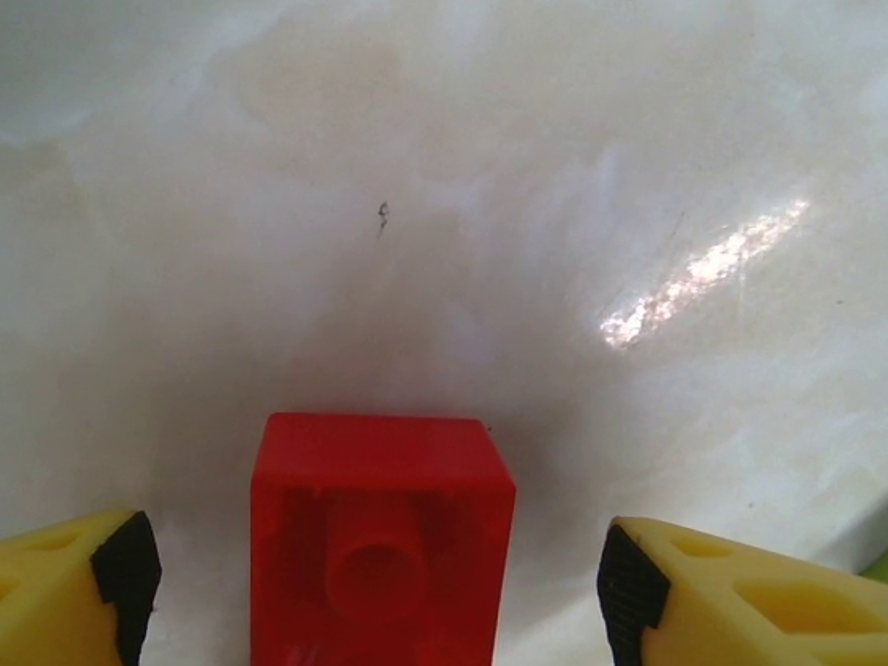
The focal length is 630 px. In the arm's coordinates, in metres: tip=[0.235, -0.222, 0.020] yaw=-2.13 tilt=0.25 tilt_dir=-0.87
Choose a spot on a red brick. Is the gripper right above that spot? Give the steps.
Red brick: at (379, 551)
Where the gripper would land: (376, 545)
Error right in the picture ≈ -0.001 m
Error up in the picture ≈ 0.007 m
Picture right, in the arm's axes = (cos(yaw), sin(yaw)) = (cos(-2.13), sin(-2.13)) = (-0.531, -0.848)
Picture up, in the arm's axes = (-sin(yaw), cos(yaw)) = (0.848, -0.531)
Move = error right × picture right + error up × picture up = -0.001 × (-0.531, -0.848) + 0.007 × (0.848, -0.531) = (0.006, -0.003) m
Target = tip + move = (0.235, -0.222) + (0.006, -0.003) = (0.241, -0.225) m
Distance to move = √(0.006² + (-0.003)²) = 0.007 m
Lined up (within 0.02 m)? 0.007 < 0.02, so yes
